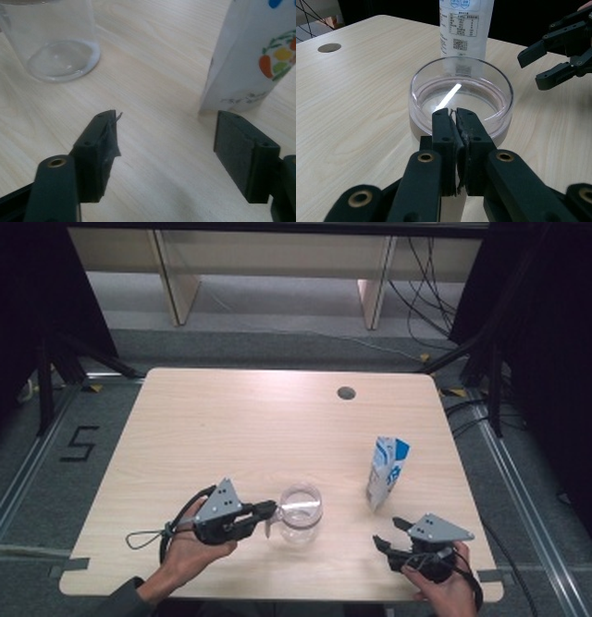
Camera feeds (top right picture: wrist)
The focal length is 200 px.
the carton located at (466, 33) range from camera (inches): 11
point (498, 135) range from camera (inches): 5
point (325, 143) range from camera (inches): 9
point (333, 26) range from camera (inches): 58
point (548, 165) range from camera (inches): 9
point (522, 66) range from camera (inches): 12
